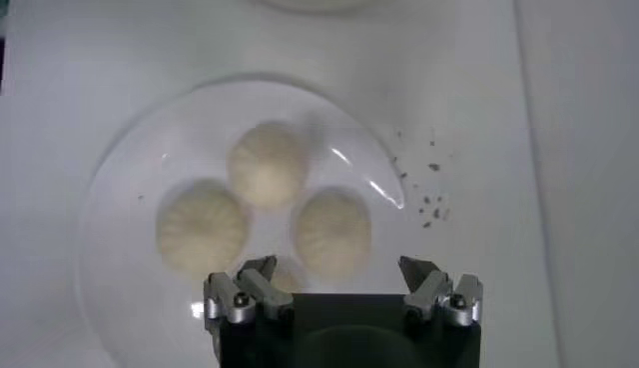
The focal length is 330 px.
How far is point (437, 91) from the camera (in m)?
0.381
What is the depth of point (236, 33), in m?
0.342
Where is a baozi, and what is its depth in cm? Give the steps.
Position in the image: (268, 165)
Opposite edges: (240, 196), (299, 137)
Apparent size = sqrt((299 - 240)**2 + (196 - 137)**2) = 83 px
True size ~ 8.5 cm
Distance = focal length * true size / apparent size = 330 * 8.5 / 83 = 33.8 cm
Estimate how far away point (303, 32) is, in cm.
35.6
